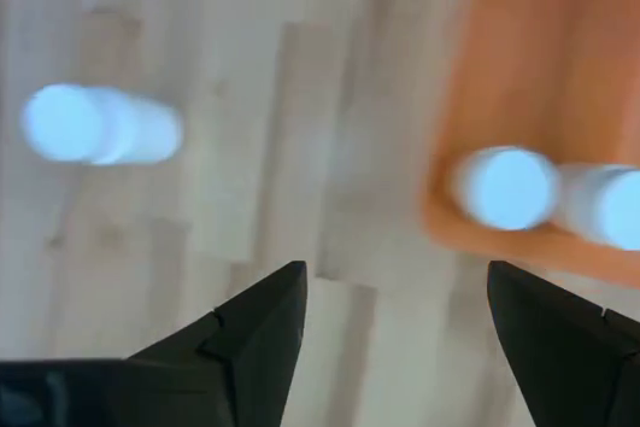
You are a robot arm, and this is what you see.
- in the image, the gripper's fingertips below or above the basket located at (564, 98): Below.
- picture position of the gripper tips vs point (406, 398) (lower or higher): Higher.
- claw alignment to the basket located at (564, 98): Right by 10.9 cm, up by 4.0 cm.
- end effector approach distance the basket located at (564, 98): 15.1 cm.
